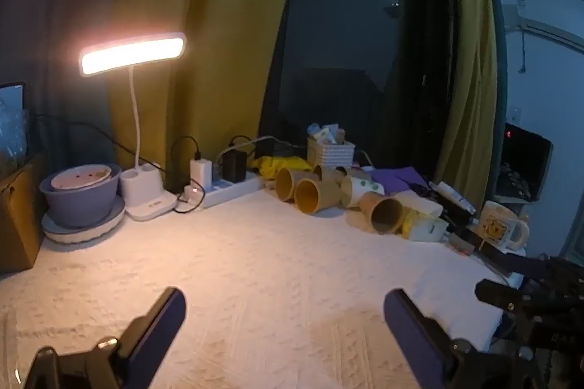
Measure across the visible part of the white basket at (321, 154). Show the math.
Physical size ≈ 11.8 cm
Opposite edges: (307, 152), (353, 156)
Apparent size = √((353 - 307)² + (156 - 152)²) = 46 px
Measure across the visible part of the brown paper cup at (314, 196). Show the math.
Physical size ≈ 9.5 cm
Opposite edges: (294, 196), (340, 196)
Apparent size = 340 - 294 = 46 px
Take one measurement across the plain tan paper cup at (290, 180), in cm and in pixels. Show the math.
Physical size ≈ 7.8 cm
Opposite edges: (276, 194), (302, 170)
Apparent size = √((302 - 276)² + (194 - 170)²) = 35 px
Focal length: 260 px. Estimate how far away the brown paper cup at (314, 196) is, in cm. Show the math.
Depth = focal length × physical size / apparent size = 260 × 9.5 / 46 = 53.7 cm
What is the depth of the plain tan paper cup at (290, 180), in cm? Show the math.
Depth = focal length × physical size / apparent size = 260 × 7.8 / 35 = 57.9 cm
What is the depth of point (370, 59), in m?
0.790
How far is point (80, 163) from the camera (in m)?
0.389
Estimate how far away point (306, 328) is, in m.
0.261
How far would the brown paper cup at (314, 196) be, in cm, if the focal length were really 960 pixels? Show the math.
Depth = focal length × physical size / apparent size = 960 × 9.5 / 46 = 198.3 cm
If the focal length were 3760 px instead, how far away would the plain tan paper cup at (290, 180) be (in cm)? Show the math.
Depth = focal length × physical size / apparent size = 3760 × 7.8 / 35 = 837.9 cm
